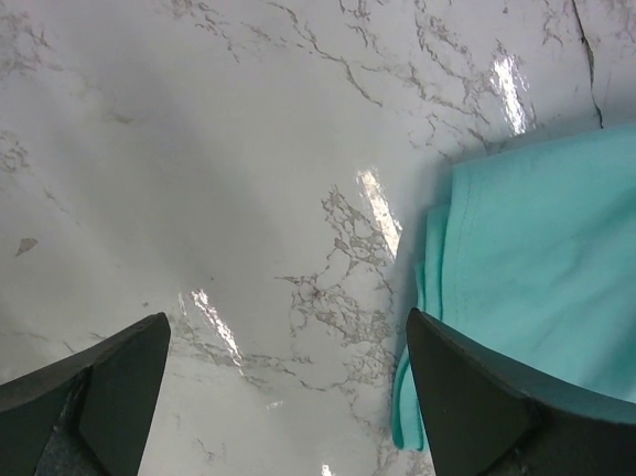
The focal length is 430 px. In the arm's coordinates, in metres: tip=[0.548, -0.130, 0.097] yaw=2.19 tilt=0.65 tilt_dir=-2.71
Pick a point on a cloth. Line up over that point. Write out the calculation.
Cloth: at (527, 270)
Going straight down, the gripper lands at: (265, 264)
Gap right in the image ≈ 0.144 m
Gap up in the image ≈ -0.007 m
Image right, in the arm's axes = (cos(yaw), sin(yaw)) = (cos(2.19), sin(2.19)) = (-0.580, 0.814)
Image up, in the arm's axes = (-sin(yaw), cos(yaw)) = (-0.814, -0.580)
Move = gap right × image right + gap up × image up = 0.144 × (-0.580, 0.814) + (-0.007) × (-0.814, -0.580) = (-0.078, 0.121) m
New position = tip + move = (0.548, -0.130) + (-0.078, 0.121) = (0.470, -0.009) m
Length of the move = √((-0.078)² + 0.121²) = 0.144 m
Already lined up (within 0.02 m)? 0.144 ≥ 0.02, so no
